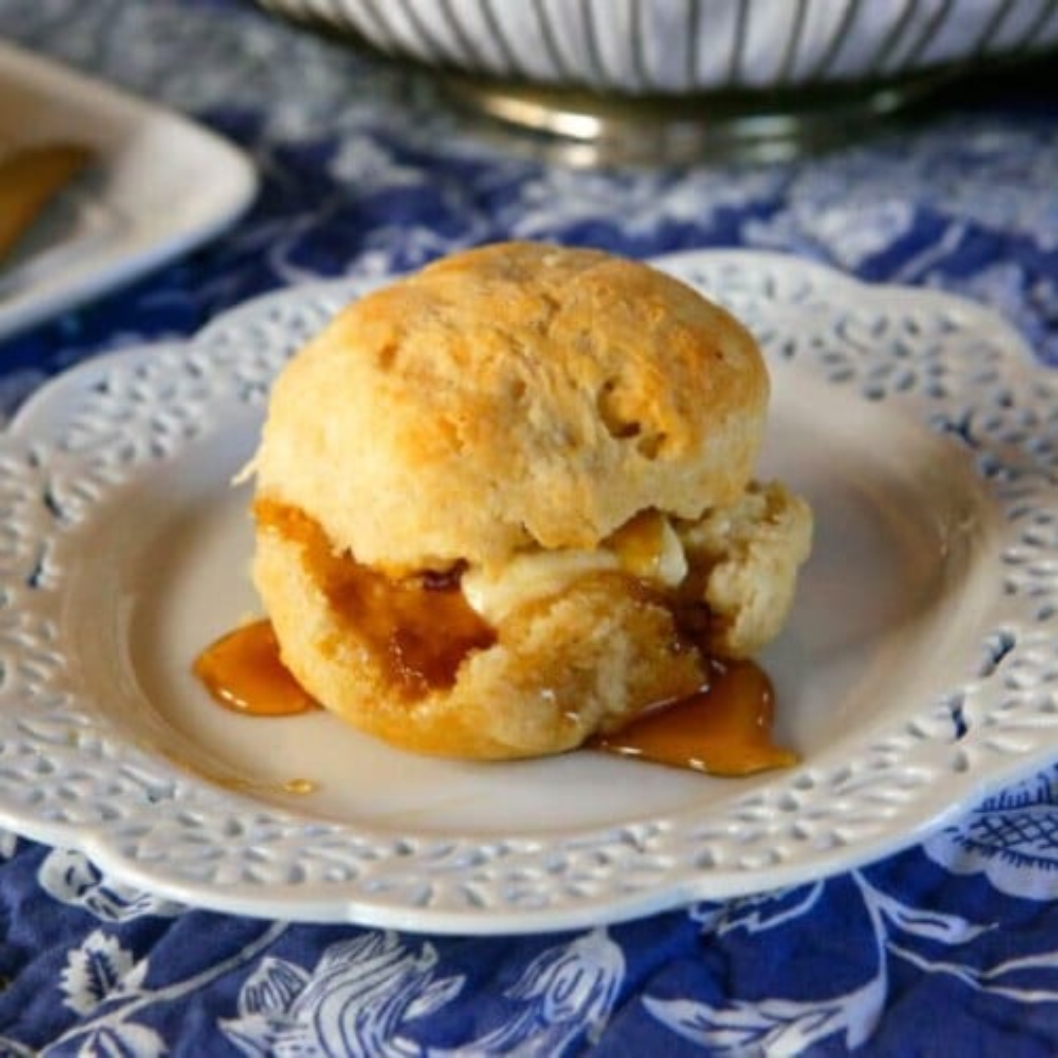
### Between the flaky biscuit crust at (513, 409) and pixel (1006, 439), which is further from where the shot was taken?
pixel (1006, 439)

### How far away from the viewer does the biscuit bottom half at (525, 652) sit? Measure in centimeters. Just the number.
36.1

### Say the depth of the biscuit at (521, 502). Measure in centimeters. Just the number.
35.5

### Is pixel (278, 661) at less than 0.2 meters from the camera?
Nope

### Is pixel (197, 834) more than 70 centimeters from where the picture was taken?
Nope

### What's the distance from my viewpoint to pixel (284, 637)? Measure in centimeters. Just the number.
37.5

